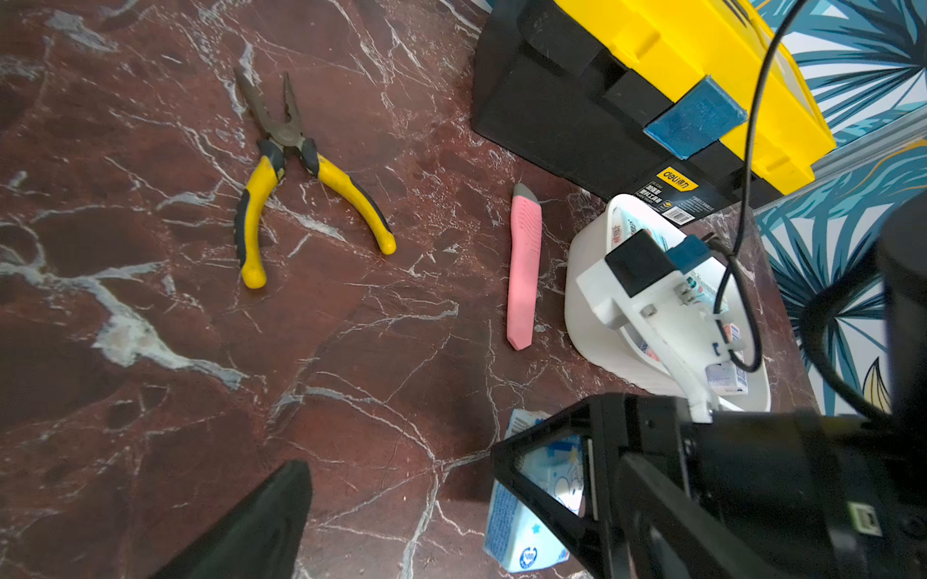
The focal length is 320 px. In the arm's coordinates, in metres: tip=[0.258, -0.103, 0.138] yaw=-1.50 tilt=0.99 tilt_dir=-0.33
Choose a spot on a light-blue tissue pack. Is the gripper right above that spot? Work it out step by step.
Light-blue tissue pack: at (519, 544)
Where the gripper would land: (353, 455)
Gap right in the image ~ 0.078 m
Gap up in the image ~ -0.040 m
Image right, in the arm's axes = (cos(yaw), sin(yaw)) = (cos(-1.50), sin(-1.50)) = (0.071, -0.997)
Image up, in the arm's axes = (-sin(yaw), cos(yaw)) = (0.997, 0.071)
Move = gap right * image right + gap up * image up = 0.078 * (0.071, -0.997) + (-0.040) * (0.997, 0.071) = (-0.034, -0.081) m
New position = tip + move = (0.258, -0.103) + (-0.034, -0.081) = (0.224, -0.184) m
Distance to move = sqrt((-0.034)**2 + (-0.081)**2) = 0.088 m
Lined up (within 0.02 m)? 0.088 >= 0.02, so no
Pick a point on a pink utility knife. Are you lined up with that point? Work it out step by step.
Pink utility knife: at (526, 208)
Where the gripper would land: (353, 455)
Gap right in the image ~ 0.135 m
Gap up in the image ~ 0.204 m
Image right, in the arm's axes = (cos(yaw), sin(yaw)) = (cos(-1.50), sin(-1.50)) = (0.071, -0.997)
Image up, in the arm's axes = (-sin(yaw), cos(yaw)) = (0.997, 0.071)
Move = gap right * image right + gap up * image up = 0.135 * (0.071, -0.997) + 0.204 * (0.997, 0.071) = (0.213, -0.120) m
New position = tip + move = (0.258, -0.103) + (0.213, -0.120) = (0.471, -0.223) m
Distance to move = sqrt(0.213**2 + (-0.120)**2) = 0.244 m
Lined up (within 0.02 m)? 0.244 >= 0.02, so no
